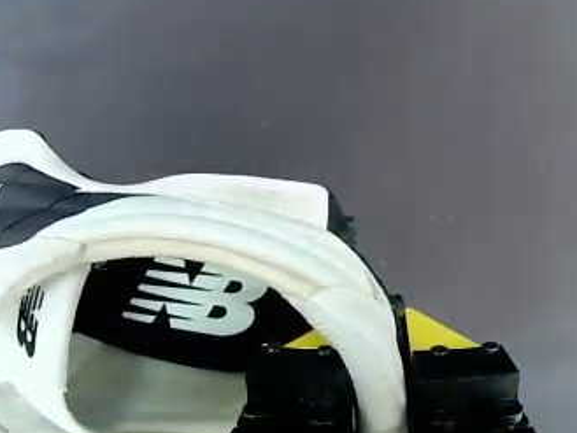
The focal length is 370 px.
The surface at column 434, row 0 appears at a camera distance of 21.6 cm.
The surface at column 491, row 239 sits 23.3 cm from the camera.
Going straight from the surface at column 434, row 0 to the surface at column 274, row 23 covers 11.6 cm.
